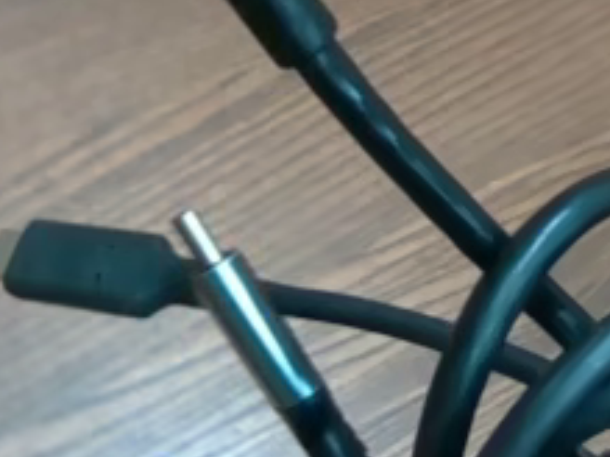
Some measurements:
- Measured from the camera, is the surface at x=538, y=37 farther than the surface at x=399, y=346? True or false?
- True.
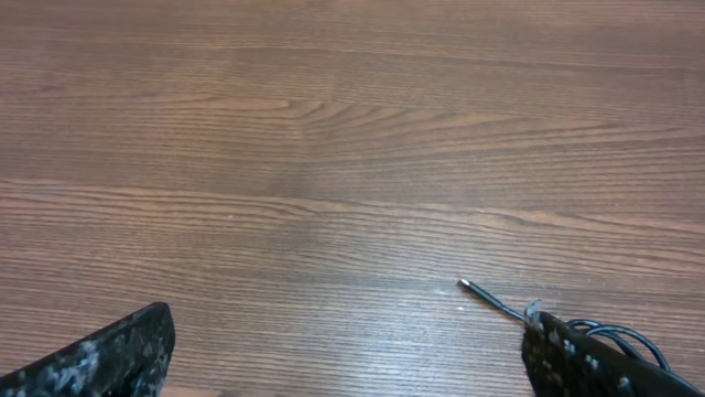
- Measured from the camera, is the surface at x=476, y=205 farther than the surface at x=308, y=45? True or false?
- False.
